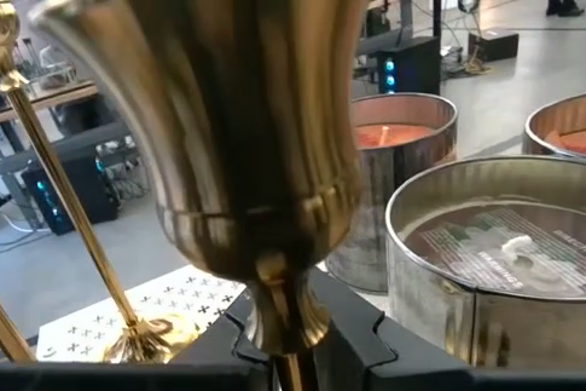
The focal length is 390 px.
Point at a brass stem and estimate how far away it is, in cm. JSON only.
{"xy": [17, 97], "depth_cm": 13.9}
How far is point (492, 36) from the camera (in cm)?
390.5
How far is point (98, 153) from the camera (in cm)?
261.2
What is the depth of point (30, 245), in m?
2.696
